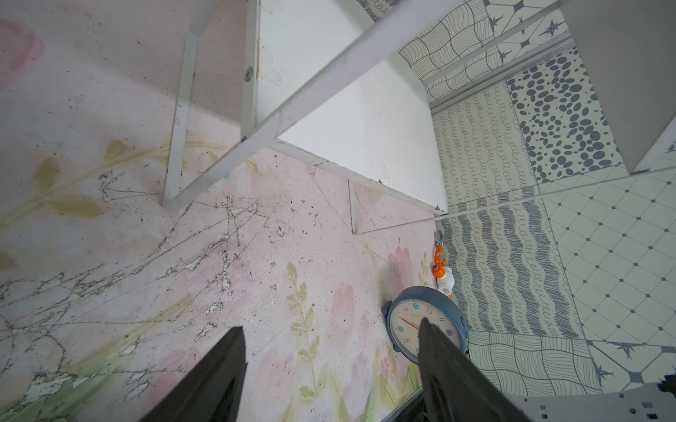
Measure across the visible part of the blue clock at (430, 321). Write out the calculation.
Actual size: about 12.9 cm
Opposite edges: (388, 332), (462, 314)
Size in pixels = sqrt((462 - 388)^2 + (332 - 314)^2) = 76 px
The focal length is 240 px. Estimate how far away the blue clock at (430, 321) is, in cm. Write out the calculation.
Depth = focal length * actual size / size in pixels = 240 * 12.9 / 76 = 40.7 cm
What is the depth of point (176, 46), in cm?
26.4
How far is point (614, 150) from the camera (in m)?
0.547
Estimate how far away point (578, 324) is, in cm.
55.0
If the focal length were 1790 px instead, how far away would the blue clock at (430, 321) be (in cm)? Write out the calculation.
Depth = focal length * actual size / size in pixels = 1790 * 12.9 / 76 = 303.8 cm
